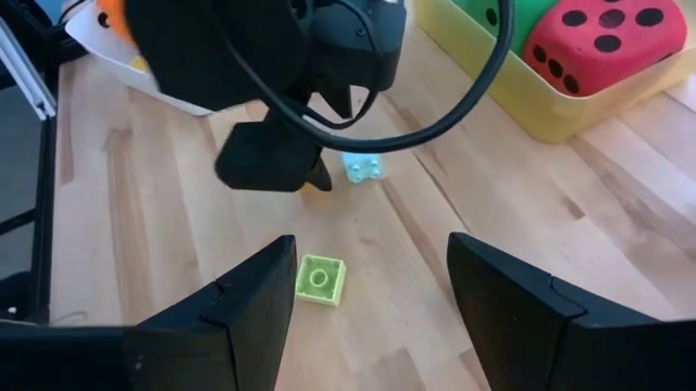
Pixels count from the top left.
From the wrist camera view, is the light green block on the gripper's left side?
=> Yes.
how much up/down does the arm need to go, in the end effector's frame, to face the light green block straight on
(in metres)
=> I'd say 0.100 m down.
